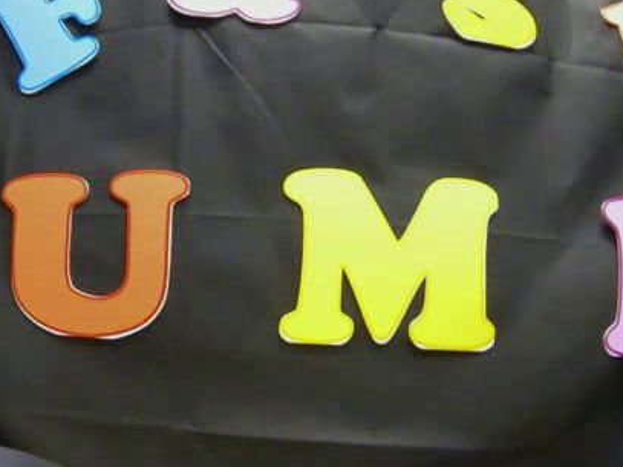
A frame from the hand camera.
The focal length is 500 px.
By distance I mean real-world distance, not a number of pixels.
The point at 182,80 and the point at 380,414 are 70 centimetres apart.
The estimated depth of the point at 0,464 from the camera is 17 centimetres.
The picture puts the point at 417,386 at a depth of 75 centimetres.
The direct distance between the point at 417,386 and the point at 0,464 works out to 67 centimetres.
